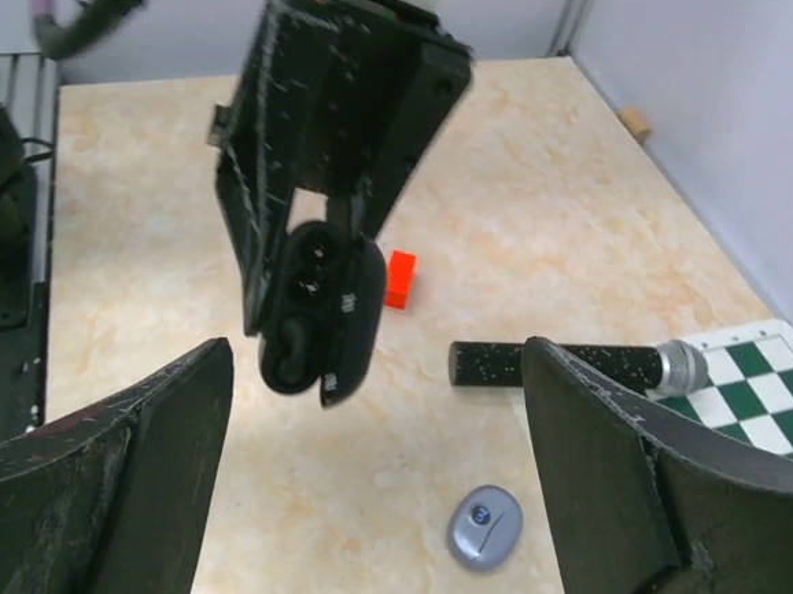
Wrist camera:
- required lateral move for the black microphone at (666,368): right
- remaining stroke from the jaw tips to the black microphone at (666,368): 18.8 cm
